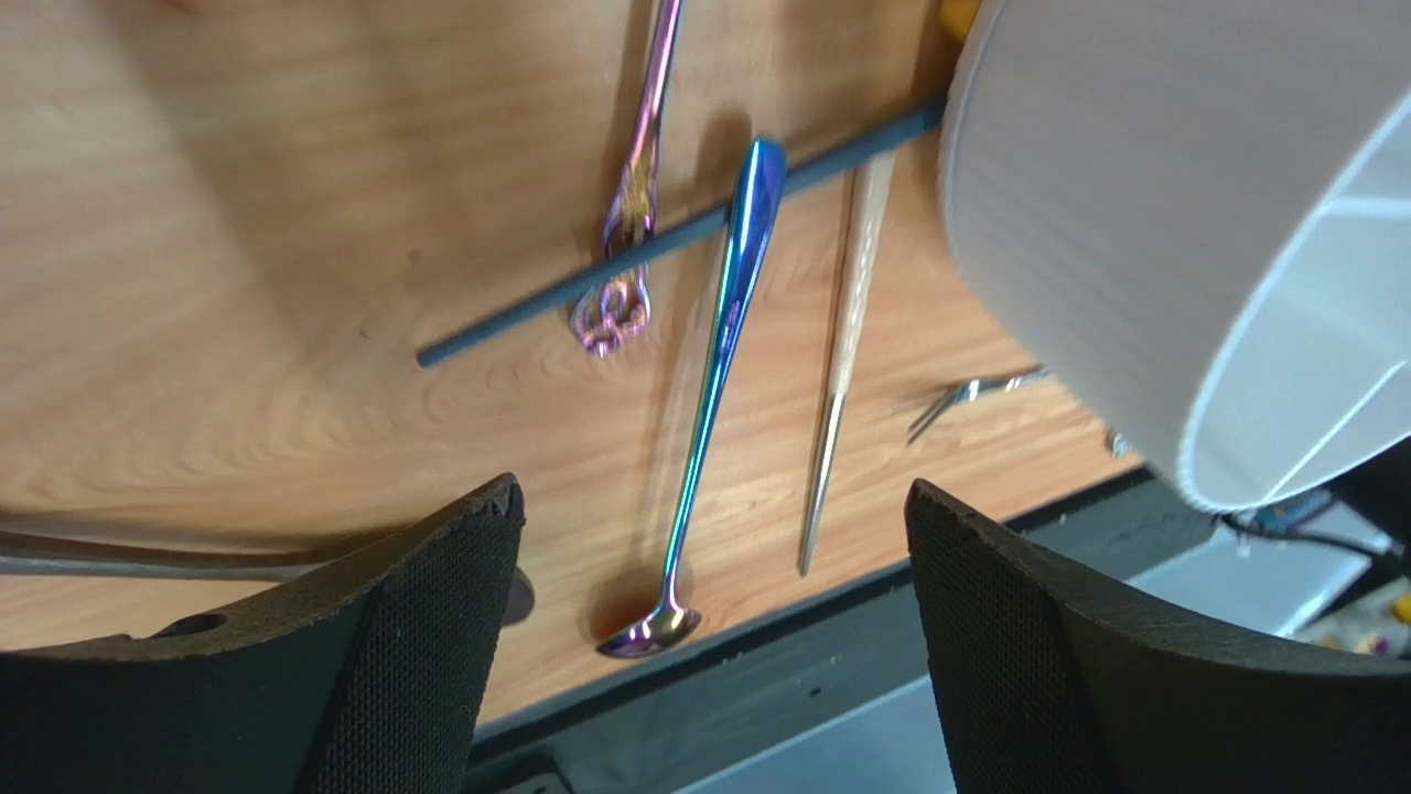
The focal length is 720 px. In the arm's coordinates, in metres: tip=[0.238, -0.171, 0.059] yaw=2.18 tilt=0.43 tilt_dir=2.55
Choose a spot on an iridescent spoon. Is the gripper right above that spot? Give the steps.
Iridescent spoon: pixel (674, 621)
Spot straight below the gripper: (630, 345)
Gap right in the picture ~ 0.003 m
Gap up in the picture ~ -0.115 m
Picture right, in the arm's axes = (cos(yaw), sin(yaw)) = (cos(2.18), sin(2.18)) = (-0.572, 0.820)
Picture up, in the arm's axes = (-sin(yaw), cos(yaw)) = (-0.820, -0.572)
Move = gap right * picture right + gap up * picture up = 0.003 * (-0.572, 0.820) + (-0.115) * (-0.820, -0.572) = (0.093, 0.068) m
New position = tip + move = (0.238, -0.171) + (0.093, 0.068) = (0.331, -0.103) m
Distance to move = sqrt(0.093**2 + 0.068**2) = 0.115 m
Lined up (within 0.02 m)? 0.115 >= 0.02, so no
